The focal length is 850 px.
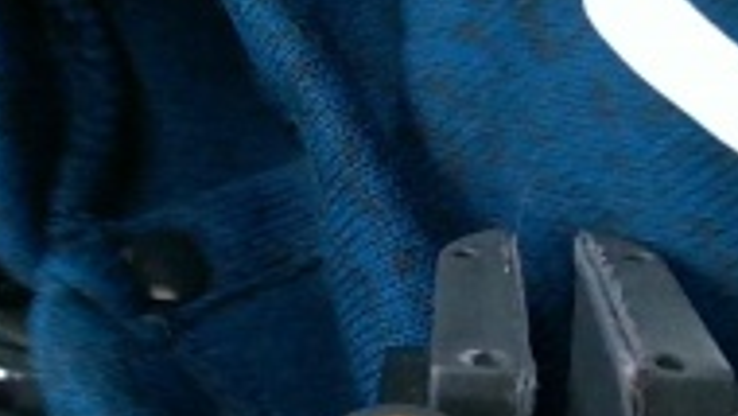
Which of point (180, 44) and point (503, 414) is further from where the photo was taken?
point (180, 44)

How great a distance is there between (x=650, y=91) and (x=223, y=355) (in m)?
0.094

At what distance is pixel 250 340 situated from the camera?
167 millimetres

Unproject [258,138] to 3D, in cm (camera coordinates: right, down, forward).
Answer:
(-2.4, -1.5, 19.2)

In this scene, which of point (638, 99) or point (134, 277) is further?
point (134, 277)

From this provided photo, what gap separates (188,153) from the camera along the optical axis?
191 millimetres

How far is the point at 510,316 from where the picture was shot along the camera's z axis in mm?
93

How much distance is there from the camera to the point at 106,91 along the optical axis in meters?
0.192

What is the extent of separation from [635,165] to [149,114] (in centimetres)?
10.8

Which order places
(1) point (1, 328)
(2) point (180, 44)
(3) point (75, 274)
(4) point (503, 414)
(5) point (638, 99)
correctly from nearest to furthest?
(4) point (503, 414) < (5) point (638, 99) < (3) point (75, 274) < (2) point (180, 44) < (1) point (1, 328)

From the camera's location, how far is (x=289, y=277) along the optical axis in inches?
6.88

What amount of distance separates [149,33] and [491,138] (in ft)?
0.278

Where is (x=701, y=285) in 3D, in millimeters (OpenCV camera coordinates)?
(50, 12, 123)

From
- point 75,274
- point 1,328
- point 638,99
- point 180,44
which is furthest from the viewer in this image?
point 1,328

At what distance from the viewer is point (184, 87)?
0.197m

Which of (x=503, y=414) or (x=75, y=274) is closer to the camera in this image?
(x=503, y=414)

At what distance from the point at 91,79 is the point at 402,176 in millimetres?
74

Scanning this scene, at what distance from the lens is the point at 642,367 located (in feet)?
0.267

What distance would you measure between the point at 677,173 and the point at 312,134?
0.072 meters

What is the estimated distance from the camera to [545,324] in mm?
145

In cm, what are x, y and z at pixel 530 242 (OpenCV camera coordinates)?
(3.0, 0.7, 15.6)

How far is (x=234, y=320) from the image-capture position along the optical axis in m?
0.169
